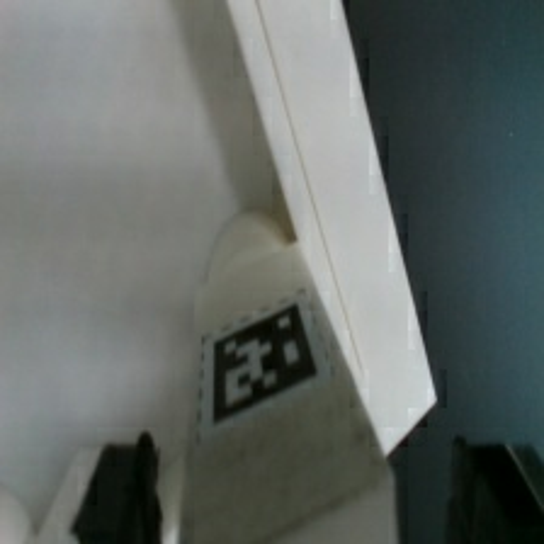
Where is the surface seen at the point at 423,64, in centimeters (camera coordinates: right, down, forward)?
(5.5, -4.3, 14.5)

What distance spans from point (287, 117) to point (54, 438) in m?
0.109

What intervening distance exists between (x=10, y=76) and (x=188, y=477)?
105 mm

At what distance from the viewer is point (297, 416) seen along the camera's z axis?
0.218ft

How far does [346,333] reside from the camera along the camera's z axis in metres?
0.126

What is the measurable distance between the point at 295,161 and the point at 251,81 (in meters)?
0.018

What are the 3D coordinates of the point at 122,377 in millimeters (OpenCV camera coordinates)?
(-57, 23, 143)

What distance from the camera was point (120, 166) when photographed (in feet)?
0.429

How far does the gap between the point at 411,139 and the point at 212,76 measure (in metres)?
0.077

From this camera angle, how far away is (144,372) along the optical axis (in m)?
0.144

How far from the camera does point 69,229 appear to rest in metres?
0.132

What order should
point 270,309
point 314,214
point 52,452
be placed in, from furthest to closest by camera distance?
point 52,452 → point 314,214 → point 270,309

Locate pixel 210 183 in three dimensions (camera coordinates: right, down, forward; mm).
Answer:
(-23, -17, 136)

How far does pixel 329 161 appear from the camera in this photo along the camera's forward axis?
0.378 ft

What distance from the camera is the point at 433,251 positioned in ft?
0.518

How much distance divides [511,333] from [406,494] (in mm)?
61

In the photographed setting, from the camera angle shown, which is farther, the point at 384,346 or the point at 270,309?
the point at 384,346

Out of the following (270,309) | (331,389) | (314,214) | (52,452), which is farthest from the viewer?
(52,452)

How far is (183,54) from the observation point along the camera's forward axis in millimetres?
128

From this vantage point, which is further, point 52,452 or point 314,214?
point 52,452

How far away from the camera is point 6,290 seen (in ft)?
0.432

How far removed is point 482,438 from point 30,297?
189mm

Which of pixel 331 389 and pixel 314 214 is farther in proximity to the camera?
pixel 314 214
